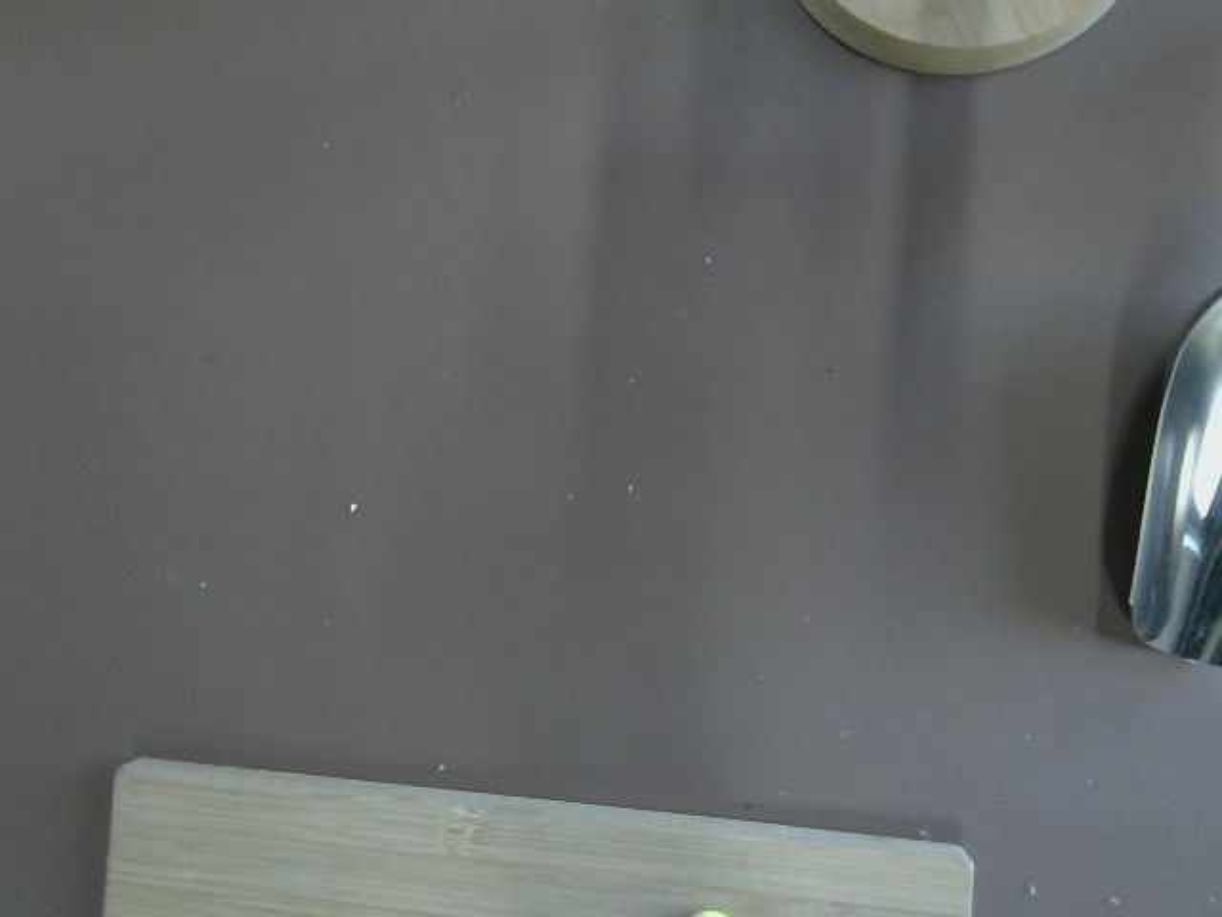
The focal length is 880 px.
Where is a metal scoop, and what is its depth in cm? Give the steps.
Location: (1177, 574)
Edges: (1175, 360), (1175, 652)
Apparent span = 652 − 360 = 292 px
Physical span ≈ 10.6 cm
Depth = focal length × physical span ÷ apparent span = 880 × 10.6 ÷ 292 = 31.9 cm
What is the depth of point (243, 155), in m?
0.378
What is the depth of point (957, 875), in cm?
31.4
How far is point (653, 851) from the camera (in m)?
0.325
